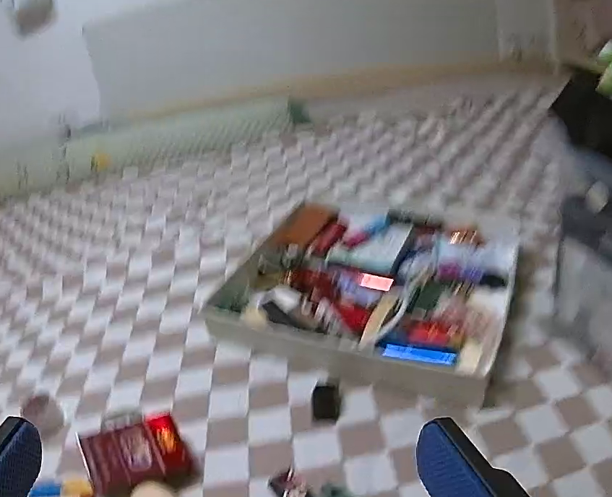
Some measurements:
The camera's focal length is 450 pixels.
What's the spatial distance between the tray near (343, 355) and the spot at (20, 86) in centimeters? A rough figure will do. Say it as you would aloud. one hundred nineteen centimetres
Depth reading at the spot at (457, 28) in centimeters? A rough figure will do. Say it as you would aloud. one hundred fifteen centimetres
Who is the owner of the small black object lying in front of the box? The owner of the small black object cannot be determined from the photo.
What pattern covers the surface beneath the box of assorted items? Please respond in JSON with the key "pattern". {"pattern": "checkered"}
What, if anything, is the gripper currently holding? The gripper does not appear to be holding anything.
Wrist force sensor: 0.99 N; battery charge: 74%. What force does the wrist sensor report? 0.99 N
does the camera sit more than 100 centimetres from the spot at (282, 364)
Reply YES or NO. NO
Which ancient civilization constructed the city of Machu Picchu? Machu Picchu was constructed by the Inca civilization in the fifteenth century.
